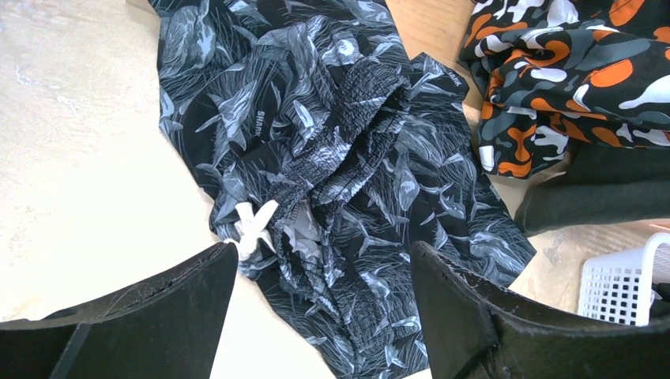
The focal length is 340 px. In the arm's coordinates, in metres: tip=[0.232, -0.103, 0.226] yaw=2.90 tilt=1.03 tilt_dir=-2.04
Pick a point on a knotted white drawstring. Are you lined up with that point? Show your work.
Knotted white drawstring: pixel (250, 227)
Spot straight below the gripper: (260, 248)
Offset right in the picture ≈ -0.013 m
Offset up in the picture ≈ 0.018 m
Picture right, in the arm's axes = (cos(yaw), sin(yaw)) = (cos(2.90), sin(2.90)) = (-0.971, 0.239)
Picture up, in the arm's axes = (-sin(yaw), cos(yaw)) = (-0.239, -0.971)
Move = offset right * picture right + offset up * picture up = -0.013 * (-0.971, 0.239) + 0.018 * (-0.239, -0.971) = (0.008, -0.021) m
New position = tip + move = (0.232, -0.103) + (0.008, -0.021) = (0.240, -0.124) m
Length of the move = sqrt(0.008^2 + (-0.021)^2) = 0.022 m
Lined up (within 0.02 m)? 0.022 >= 0.02, so no
